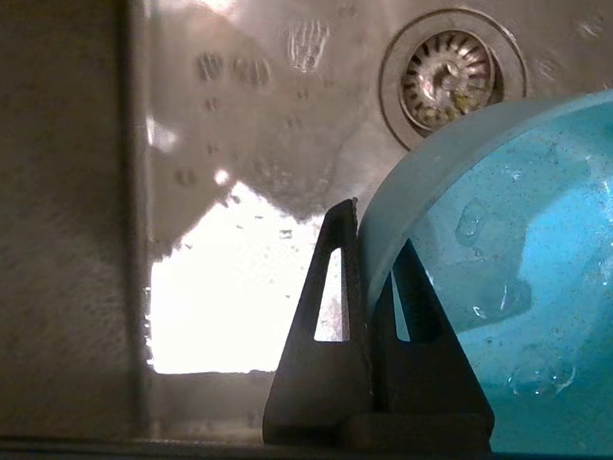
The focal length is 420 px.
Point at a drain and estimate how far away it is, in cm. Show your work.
Pixel: (454, 70)
Endpoints: (380, 98), (512, 39)
Span in pixels = √((512 − 380)² + (98 − 39)²) = 145 px
Actual span ≈ 11.6 cm
Distance = focal length × actual span / span in pixels = 420 × 11.6 / 145 = 33.6 cm
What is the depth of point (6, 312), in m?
0.17
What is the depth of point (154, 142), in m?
0.30
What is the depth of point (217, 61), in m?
0.30
